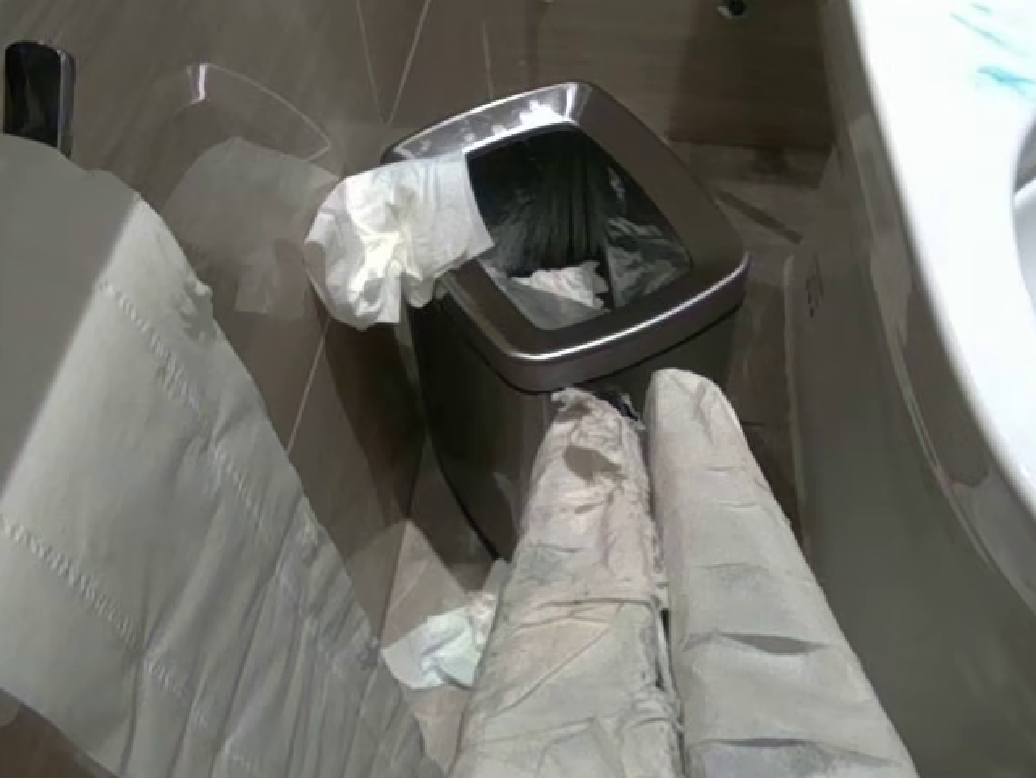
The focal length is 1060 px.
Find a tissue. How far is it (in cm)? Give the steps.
Pixel: (396, 233)
Opposite edges: (309, 271), (479, 212)
Apparent size = √((479 − 309)² + (271 − 212)²) = 180 px
Physical size ≈ 10.3 cm
Depth = focal length × physical size / apparent size = 1060 × 10.3 / 180 = 60.7 cm
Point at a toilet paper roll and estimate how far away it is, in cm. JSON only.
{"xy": [0, 495], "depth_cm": 17.8}
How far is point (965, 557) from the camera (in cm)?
49.9
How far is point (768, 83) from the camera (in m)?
1.087
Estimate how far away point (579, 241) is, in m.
0.784
